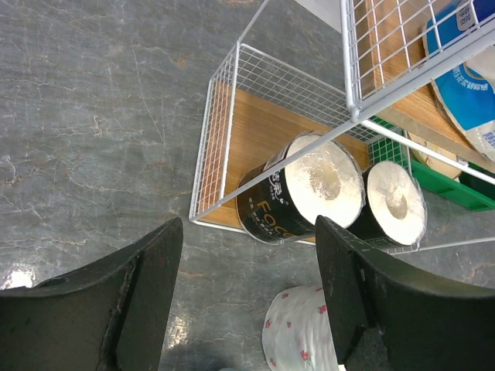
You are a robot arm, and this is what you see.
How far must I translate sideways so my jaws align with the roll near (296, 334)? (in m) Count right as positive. 0.046
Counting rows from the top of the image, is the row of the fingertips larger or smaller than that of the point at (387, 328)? smaller
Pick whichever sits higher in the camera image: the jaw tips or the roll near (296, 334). the jaw tips
